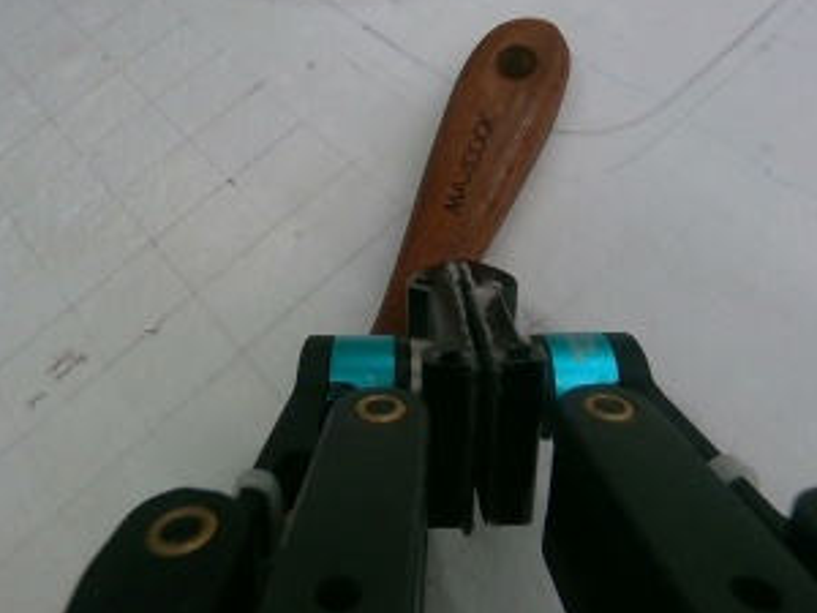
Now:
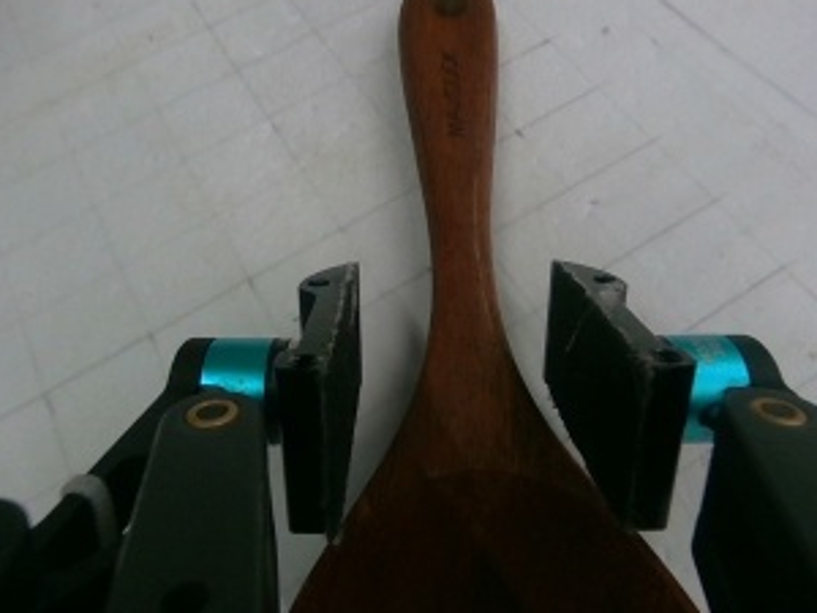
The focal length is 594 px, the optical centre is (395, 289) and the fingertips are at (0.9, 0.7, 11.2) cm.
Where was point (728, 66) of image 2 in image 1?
[422, 78]
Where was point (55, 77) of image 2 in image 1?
out of view
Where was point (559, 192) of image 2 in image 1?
[266, 231]
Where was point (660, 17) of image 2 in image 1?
[361, 42]
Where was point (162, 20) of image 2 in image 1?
out of view
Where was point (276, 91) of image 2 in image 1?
[14, 184]
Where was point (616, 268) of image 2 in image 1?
[317, 295]
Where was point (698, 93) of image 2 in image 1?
[393, 109]
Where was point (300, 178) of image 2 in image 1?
[35, 266]
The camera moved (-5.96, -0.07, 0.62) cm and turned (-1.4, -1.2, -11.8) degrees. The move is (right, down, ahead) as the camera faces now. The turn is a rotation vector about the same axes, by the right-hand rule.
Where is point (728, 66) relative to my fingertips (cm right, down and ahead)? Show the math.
Match in image 1: (422, 78)
Lens distortion: small
With the camera's turn undone = (422, 78) rotated by (1.4, 1.2, 11.8) degrees = (479, 73)
Parallax in x = 479 - 728 = -249 px
Pixels from centre = 479 - 395 = 84 px
Depth = (focal length · move right - pixels from centre · move ahead) / parallax = (594 · (-5.96) - 84 · 0.62) / (-249) = (-3540.24 - 52.08) / (-249) = -3592.32 / (-249) = 14.4 cm
Right of the camera = (x - centre x) · depth / focal length = (728 - 395) · 14.4 / 594 = 8.1 cm
Down from the camera = (y - centre y) · depth / focal length = (66 - 289) · 14.4 / 594 = -5.4 cm
Offset = (right, down, depth) - fingertips = (8.1, -5.4, 14.4) - (0.9, 0.7, 11.2) = (7.2, -6.1, 3.2) cm
Between the fingers? no
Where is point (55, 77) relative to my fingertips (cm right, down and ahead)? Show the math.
Match in image 1: out of view, so can't triangulate
Depth by eye ≈ 16.1 cm
Right of the camera = (x - centre x) · depth / focal length = (55 - 395) · 16.1 / 594 = -9.2 cm
Down from the camera = (y - centre y) · depth / focal length = (77 - 289) · 16.1 / 594 = -5.7 cm
Offset = (right, down, depth) - fingertips = (-9.2, -5.7, 16.1) - (0.9, 0.7, 11.2) = (-10.1, -6.4, 4.9) cm
Between the fingers? no
